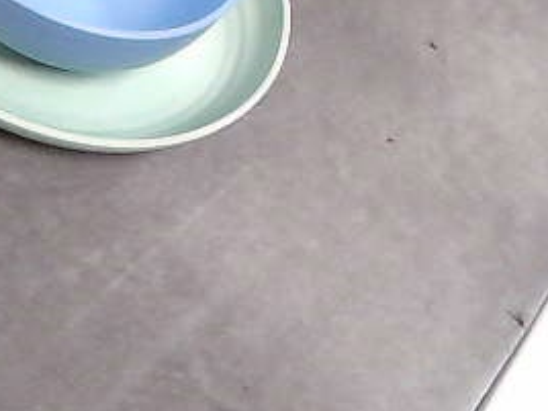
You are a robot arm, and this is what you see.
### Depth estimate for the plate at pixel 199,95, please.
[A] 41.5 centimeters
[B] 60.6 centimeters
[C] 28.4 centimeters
[A] 41.5 centimeters

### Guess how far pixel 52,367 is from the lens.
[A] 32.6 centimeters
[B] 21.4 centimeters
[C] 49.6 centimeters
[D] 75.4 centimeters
[A] 32.6 centimeters

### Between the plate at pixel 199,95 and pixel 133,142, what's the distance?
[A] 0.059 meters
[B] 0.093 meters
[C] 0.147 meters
[A] 0.059 meters

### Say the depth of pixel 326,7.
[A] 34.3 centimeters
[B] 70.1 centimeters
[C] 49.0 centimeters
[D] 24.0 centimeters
[C] 49.0 centimeters

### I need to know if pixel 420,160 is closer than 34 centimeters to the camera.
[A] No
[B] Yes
[A] No

